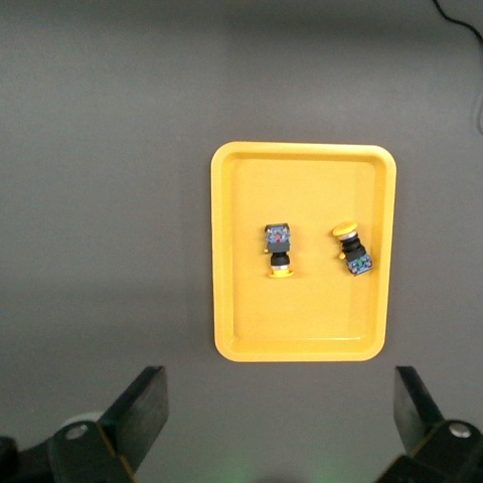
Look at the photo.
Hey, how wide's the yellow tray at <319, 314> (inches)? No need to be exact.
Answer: 10 in
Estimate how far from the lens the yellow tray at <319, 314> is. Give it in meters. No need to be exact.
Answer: 0.63 m
